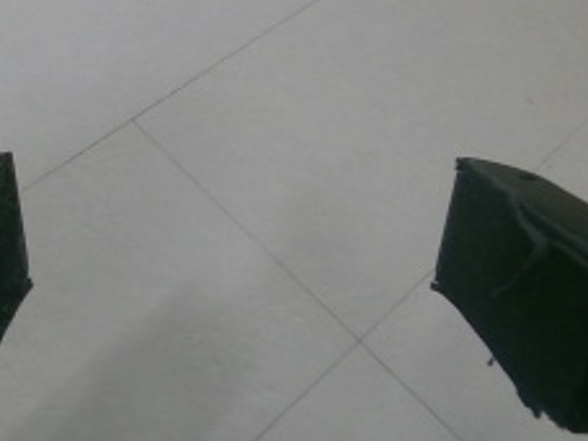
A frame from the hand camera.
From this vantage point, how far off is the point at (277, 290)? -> around 13.8 centimetres
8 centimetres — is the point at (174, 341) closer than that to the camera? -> no
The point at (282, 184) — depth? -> around 15.4 centimetres
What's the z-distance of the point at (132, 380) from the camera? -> around 12.0 centimetres
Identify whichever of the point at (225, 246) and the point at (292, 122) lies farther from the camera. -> the point at (292, 122)
